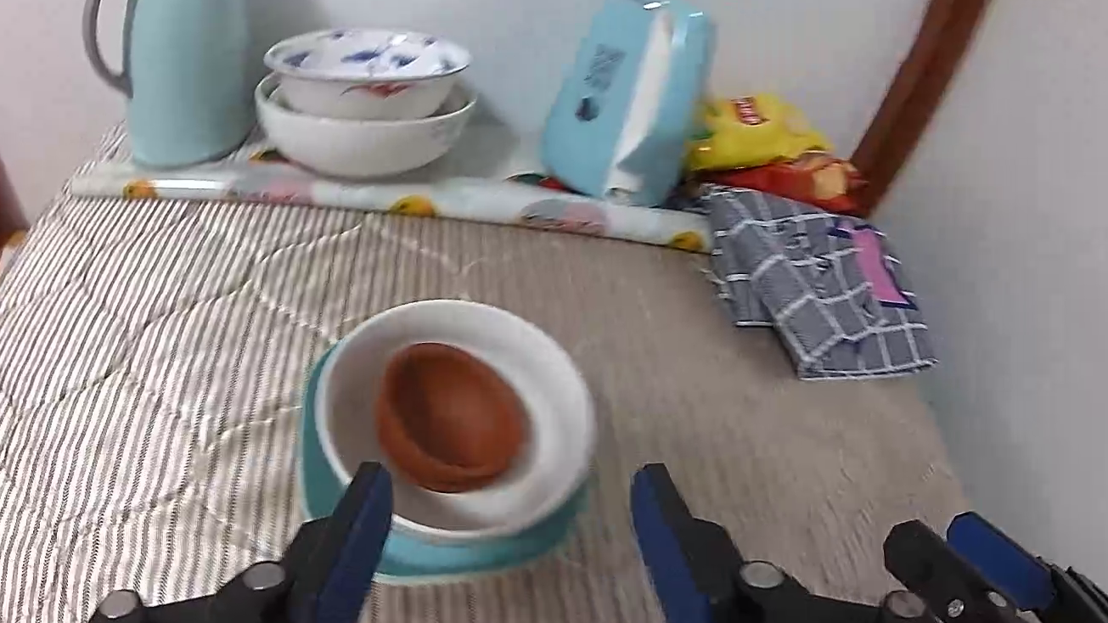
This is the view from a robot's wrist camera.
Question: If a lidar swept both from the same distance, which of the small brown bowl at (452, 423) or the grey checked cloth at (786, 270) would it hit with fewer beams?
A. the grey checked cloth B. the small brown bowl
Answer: B

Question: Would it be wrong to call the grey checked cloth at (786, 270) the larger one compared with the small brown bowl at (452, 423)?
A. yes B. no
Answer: B

